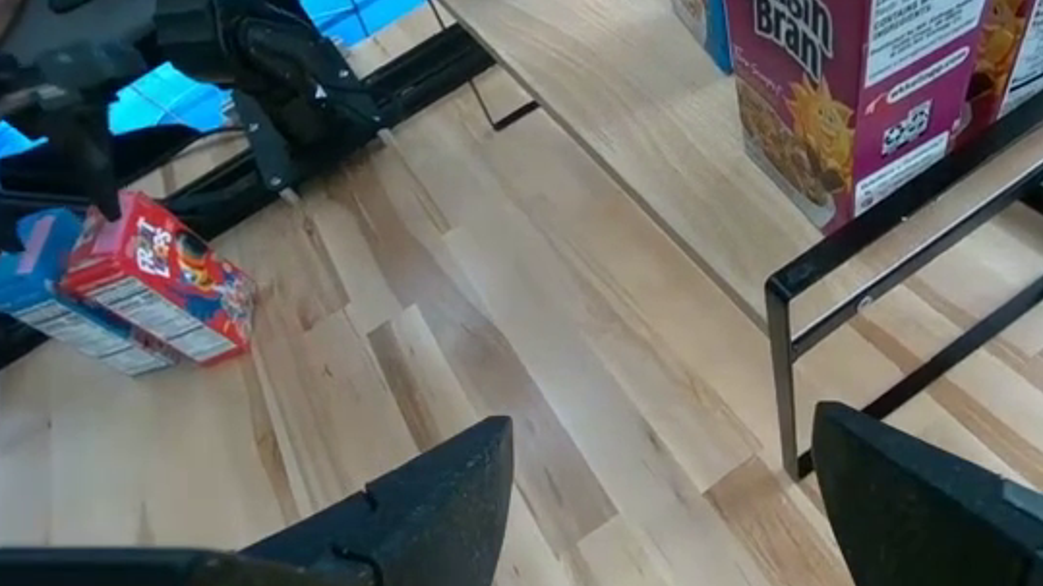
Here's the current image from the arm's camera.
Q1. Quick one: the red cereal box at (149, 271) narrower than 5 inches? Write 1 for yes and 0 for no.
A1. 1

Q2. Can you tell whether the Raisin Bran box at (854, 41) is farther from the camera or closer to it than the red cereal box at (149, 271)?
A2. Closer

Q3. which direction does the blue cereal box at (20, 293) need to be dragged to reach the Raisin Bran box at (854, 41), right or left?
A3. Right

